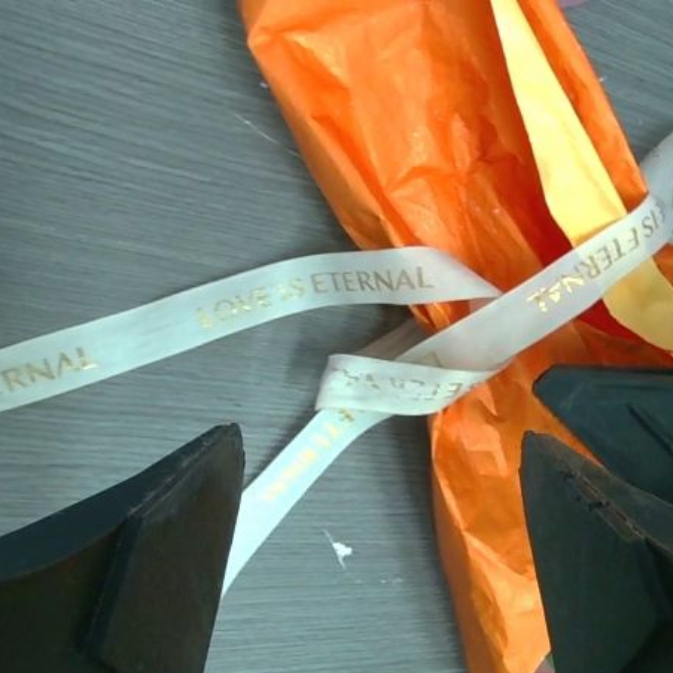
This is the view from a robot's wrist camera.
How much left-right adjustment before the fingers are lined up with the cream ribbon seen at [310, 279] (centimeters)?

Left 3.3 centimeters.

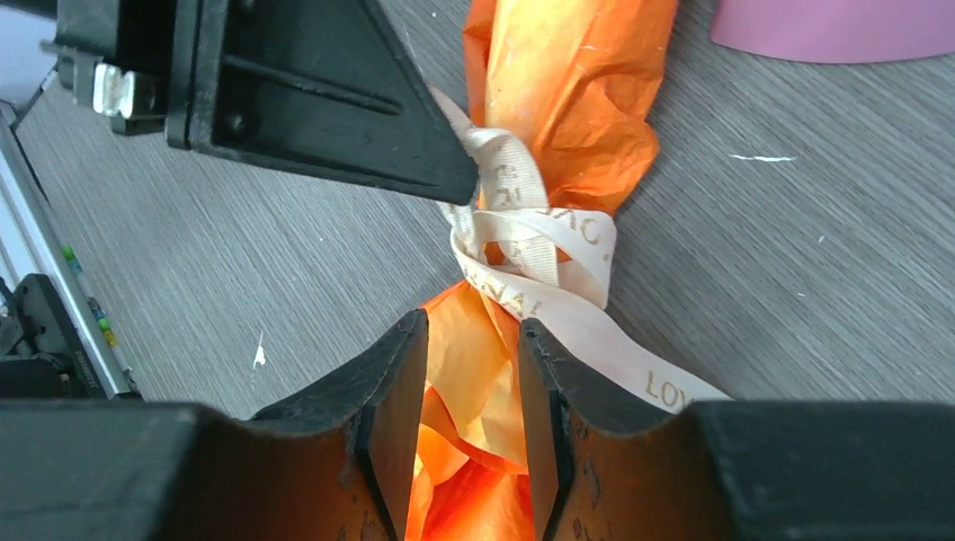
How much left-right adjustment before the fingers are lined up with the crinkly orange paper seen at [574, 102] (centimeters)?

Right 3.7 centimeters.

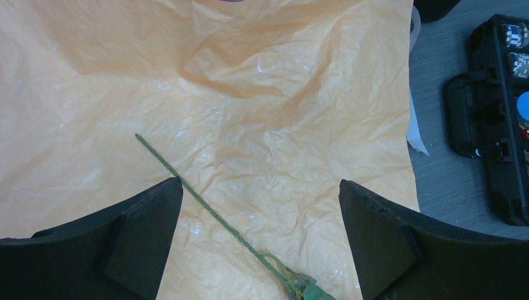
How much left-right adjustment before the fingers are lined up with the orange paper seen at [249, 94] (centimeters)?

Left 1.5 centimeters.

